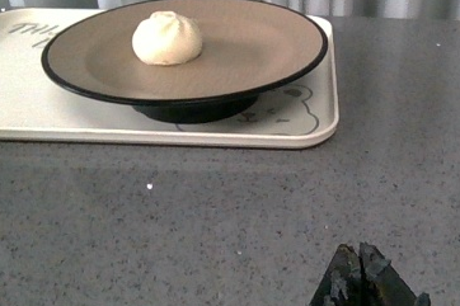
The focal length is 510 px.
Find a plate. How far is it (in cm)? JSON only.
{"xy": [259, 46], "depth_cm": 46.5}
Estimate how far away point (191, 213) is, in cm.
31.2
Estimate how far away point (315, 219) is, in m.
0.310
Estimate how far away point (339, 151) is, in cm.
37.6
